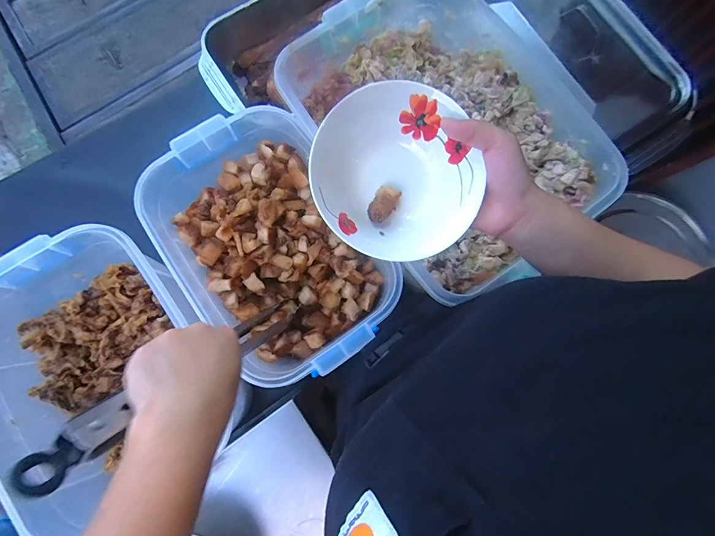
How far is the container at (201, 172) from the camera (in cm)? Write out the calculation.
Endpoints: (185, 132), (347, 359)
Actual span ~ 39.3 cm
Span in pixels = sqrt((347 - 185)**2 + (359 - 132)**2) = 279 px
Focal length ~ 350 px
Depth = focal length * actual span / span in pixels = 350 * 39.3 / 279 = 49.3 cm
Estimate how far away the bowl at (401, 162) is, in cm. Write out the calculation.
Endpoints: (396, 80), (396, 262)
Actual span ~ 16.3 cm
Span in pixels = 262 - 80 = 182 px
Depth = focal length * actual span / span in pixels = 350 * 16.3 / 182 = 31.3 cm
